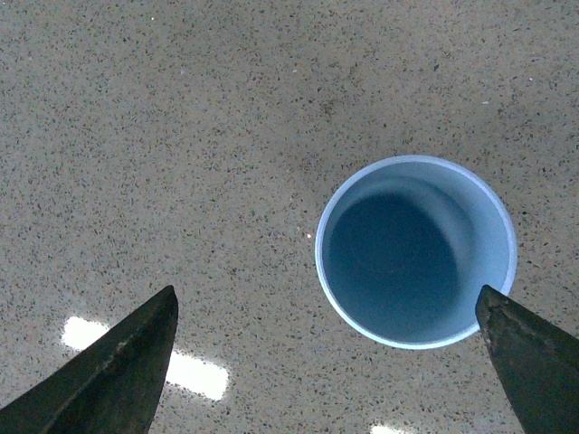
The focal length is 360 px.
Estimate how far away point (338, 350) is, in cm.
24.2
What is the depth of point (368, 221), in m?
0.242
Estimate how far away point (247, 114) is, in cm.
25.6
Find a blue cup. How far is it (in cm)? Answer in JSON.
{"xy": [414, 232], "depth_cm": 23.8}
